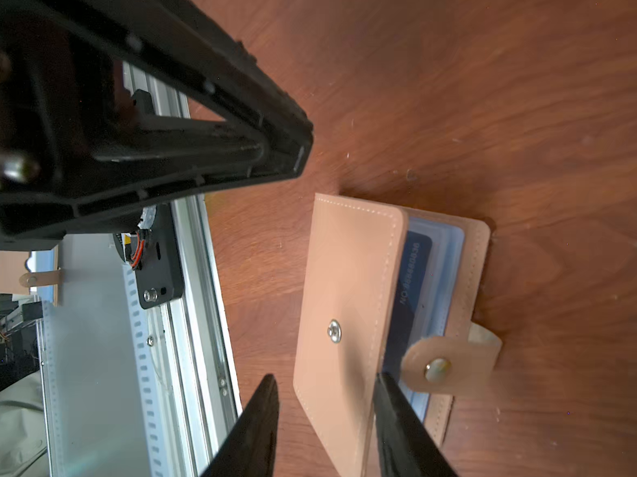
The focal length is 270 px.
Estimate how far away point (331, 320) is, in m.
0.120
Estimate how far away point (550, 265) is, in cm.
10.5
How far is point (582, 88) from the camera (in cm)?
9.7
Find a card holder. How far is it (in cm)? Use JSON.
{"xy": [359, 229], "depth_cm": 10.6}
